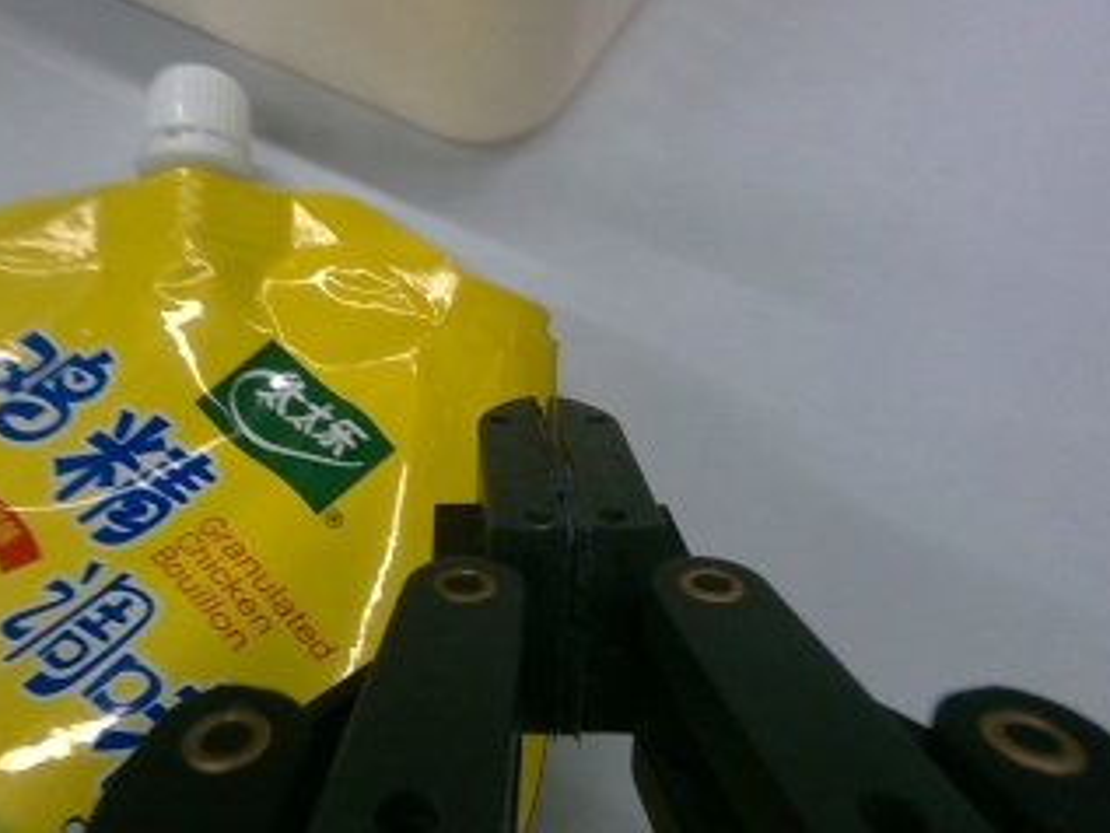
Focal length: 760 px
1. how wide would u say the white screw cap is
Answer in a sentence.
It measures about 1.9 centimetres.
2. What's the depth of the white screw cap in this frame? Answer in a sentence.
That's 13.5 centimetres.
